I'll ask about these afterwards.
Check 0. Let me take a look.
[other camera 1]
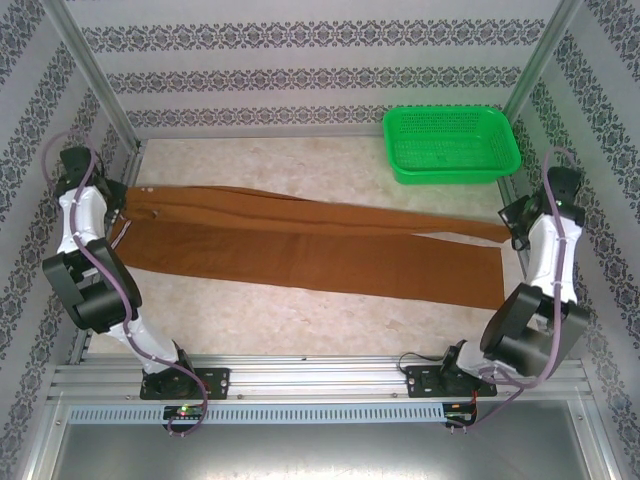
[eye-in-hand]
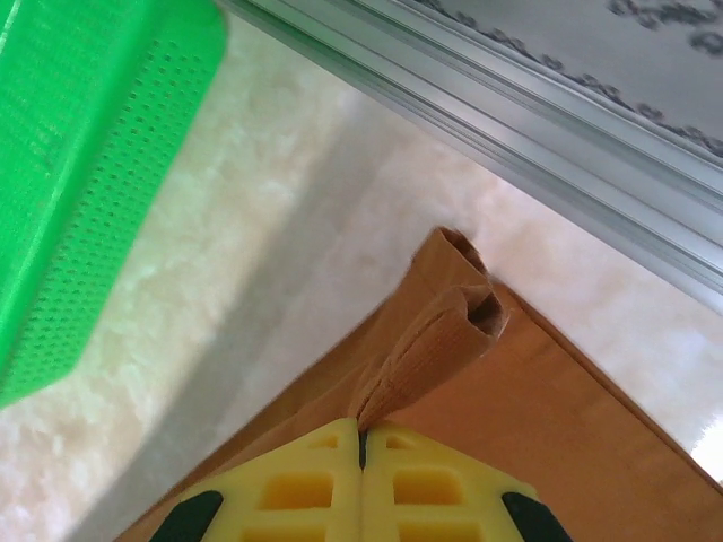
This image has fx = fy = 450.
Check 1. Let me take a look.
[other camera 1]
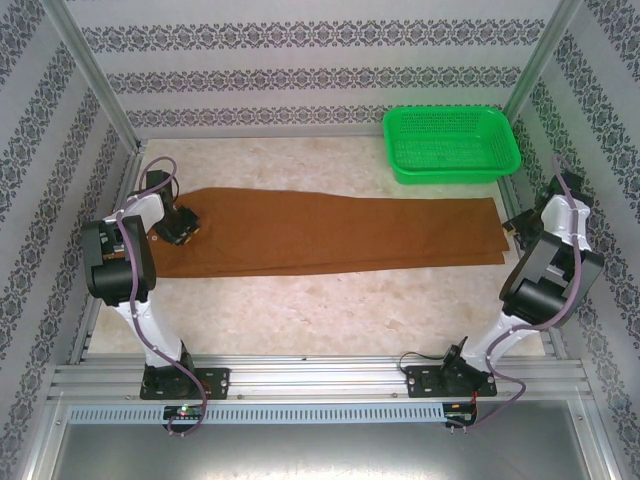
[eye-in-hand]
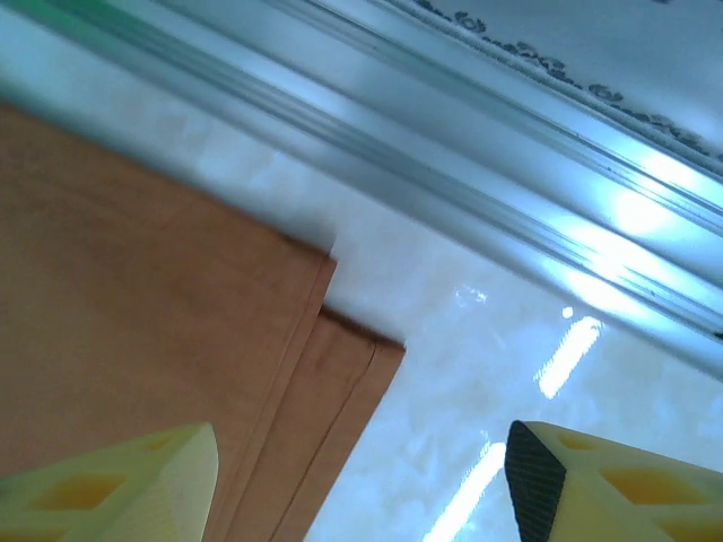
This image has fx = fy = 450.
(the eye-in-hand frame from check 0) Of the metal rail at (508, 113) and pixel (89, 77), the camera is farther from pixel (89, 77).
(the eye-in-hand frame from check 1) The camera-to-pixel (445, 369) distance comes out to 172 millimeters.
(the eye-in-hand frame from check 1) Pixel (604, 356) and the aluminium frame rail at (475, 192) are 78 millimeters apart.
